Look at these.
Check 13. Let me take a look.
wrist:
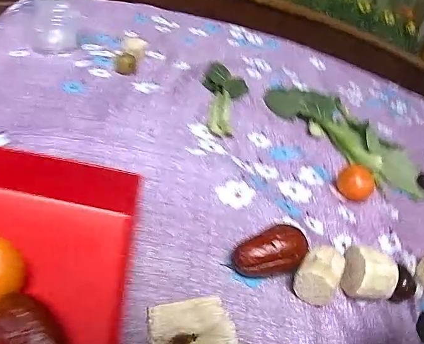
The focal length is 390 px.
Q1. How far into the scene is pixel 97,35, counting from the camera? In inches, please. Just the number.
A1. 19.0

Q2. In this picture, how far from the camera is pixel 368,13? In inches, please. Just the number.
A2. 51.6

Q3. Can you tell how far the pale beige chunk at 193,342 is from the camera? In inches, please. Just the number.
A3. 3.9

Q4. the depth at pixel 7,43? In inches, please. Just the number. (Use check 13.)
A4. 16.1

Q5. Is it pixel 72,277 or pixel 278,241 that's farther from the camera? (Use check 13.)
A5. pixel 278,241

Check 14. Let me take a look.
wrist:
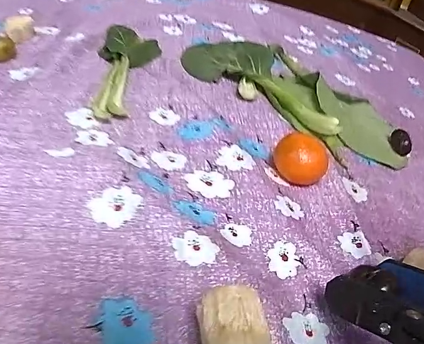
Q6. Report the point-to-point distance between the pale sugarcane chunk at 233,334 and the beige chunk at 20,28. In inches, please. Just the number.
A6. 12.9

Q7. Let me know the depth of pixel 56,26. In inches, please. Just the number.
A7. 14.5

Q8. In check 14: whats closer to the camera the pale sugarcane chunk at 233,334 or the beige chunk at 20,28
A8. pale sugarcane chunk

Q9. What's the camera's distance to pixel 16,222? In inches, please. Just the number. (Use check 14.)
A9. 6.8

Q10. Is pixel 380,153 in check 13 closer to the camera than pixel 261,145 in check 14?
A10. Nope.

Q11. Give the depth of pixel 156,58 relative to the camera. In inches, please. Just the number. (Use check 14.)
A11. 13.3

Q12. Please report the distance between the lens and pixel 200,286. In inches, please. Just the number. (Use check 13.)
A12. 8.3

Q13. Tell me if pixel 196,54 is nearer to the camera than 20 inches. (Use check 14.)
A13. Yep.

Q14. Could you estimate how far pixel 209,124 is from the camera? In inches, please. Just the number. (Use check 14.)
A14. 10.5

